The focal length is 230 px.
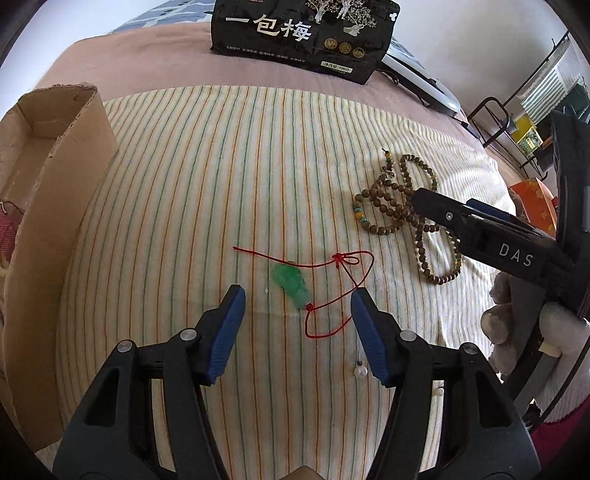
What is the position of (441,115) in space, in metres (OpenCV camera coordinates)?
(0.290, -0.235, 0.339)

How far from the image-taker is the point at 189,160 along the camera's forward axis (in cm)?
14.9

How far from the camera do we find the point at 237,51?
0.729 feet

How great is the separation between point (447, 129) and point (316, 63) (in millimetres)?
260

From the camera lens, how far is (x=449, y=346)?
0.15m

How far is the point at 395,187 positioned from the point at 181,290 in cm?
18.7

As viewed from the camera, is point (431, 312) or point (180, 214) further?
point (431, 312)

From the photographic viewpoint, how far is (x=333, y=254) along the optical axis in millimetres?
152

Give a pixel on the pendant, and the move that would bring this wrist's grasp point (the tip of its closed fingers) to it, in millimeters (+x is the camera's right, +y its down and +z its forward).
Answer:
(290,282), offset (-3, -5, 5)

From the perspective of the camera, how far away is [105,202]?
0.388 feet

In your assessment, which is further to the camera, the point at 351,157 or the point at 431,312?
the point at 351,157

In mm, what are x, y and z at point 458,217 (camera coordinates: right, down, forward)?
(93, -9, 106)

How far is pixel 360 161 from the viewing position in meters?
0.19

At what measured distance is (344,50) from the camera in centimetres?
22.6

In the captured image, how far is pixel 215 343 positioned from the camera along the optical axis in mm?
71

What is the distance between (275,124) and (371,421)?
0.25m

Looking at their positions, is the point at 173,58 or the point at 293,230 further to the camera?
the point at 173,58
